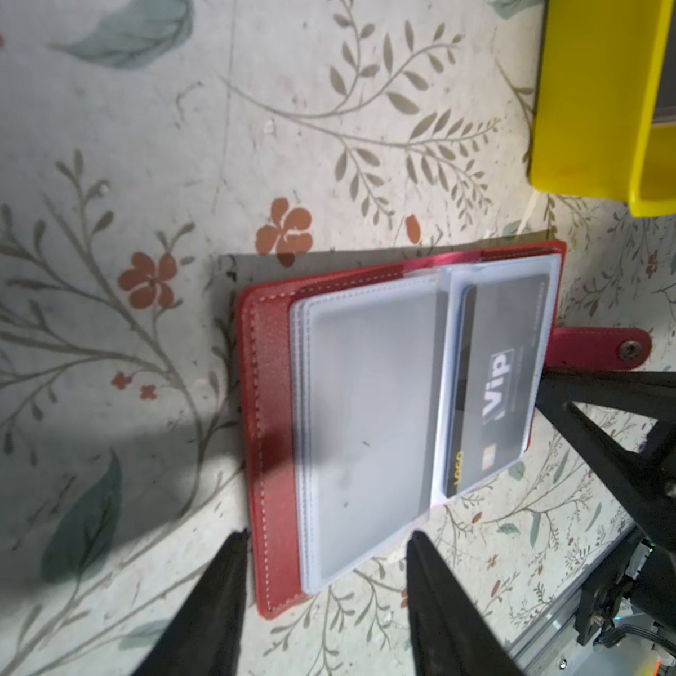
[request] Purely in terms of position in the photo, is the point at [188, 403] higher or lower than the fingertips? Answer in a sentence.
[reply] The point at [188, 403] is higher in the photo.
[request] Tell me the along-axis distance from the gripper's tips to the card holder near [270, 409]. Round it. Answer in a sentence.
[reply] The approach-axis offset between the TCP and the card holder near [270, 409] is 2 cm.
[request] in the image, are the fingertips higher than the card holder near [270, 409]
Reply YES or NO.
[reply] NO.
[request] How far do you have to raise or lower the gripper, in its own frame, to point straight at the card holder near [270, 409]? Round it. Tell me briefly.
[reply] It's 3 cm up.
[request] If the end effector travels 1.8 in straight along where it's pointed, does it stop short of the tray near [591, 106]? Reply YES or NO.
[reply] YES.
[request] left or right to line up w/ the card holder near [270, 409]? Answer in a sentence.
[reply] The card holder near [270, 409] is positioned to the gripper's left.
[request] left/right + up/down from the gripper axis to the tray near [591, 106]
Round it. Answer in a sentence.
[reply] Move the gripper 9 cm to the right and 10 cm up.
